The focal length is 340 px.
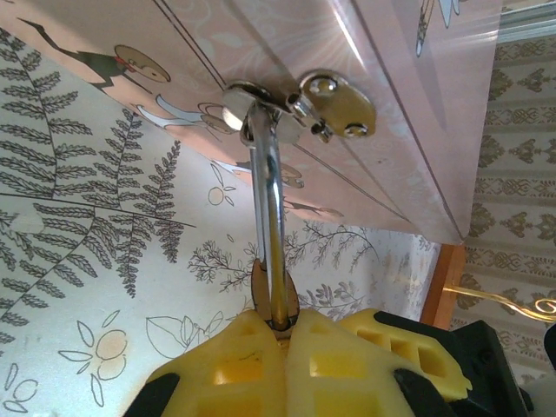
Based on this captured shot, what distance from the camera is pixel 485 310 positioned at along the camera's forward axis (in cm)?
62.3

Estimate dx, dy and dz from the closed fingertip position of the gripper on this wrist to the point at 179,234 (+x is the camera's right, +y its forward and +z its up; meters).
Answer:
(-0.041, 0.037, 0.024)

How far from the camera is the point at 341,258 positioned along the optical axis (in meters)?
0.247

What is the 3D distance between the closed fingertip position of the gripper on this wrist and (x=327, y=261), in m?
0.140

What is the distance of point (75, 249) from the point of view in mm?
101

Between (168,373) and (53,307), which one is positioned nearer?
(168,373)

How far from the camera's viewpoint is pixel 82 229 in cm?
10.2

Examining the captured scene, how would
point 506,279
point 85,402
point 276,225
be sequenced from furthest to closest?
point 506,279
point 85,402
point 276,225

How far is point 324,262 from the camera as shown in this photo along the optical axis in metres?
0.227

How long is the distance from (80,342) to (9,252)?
0.117 feet

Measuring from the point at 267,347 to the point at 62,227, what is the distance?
0.070 m

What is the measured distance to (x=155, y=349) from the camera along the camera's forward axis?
0.127 metres

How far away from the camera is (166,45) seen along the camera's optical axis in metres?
0.066

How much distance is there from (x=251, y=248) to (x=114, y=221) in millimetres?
70

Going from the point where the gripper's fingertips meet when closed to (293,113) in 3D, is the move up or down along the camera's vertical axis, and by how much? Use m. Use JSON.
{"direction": "up", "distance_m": 0.055}

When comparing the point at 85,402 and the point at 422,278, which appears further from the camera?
the point at 422,278

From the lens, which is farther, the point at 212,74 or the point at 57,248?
the point at 57,248

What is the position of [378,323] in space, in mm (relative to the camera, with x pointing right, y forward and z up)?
(37, 127, -43)

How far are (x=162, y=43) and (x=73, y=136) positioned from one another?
1.97 inches

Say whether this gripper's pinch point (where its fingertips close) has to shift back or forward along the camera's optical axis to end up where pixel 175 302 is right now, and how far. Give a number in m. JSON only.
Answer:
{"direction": "forward", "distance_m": 0.039}

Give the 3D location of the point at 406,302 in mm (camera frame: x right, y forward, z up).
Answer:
(149, 401, -111)

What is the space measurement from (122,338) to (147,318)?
1.0cm

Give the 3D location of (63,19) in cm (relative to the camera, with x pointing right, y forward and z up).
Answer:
(-4.6, 7.1, 4.0)

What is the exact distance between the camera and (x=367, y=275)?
0.292 meters

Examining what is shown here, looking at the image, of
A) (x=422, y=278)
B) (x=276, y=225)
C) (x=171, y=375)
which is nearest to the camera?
(x=171, y=375)

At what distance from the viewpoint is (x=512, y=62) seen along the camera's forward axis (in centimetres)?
67.6
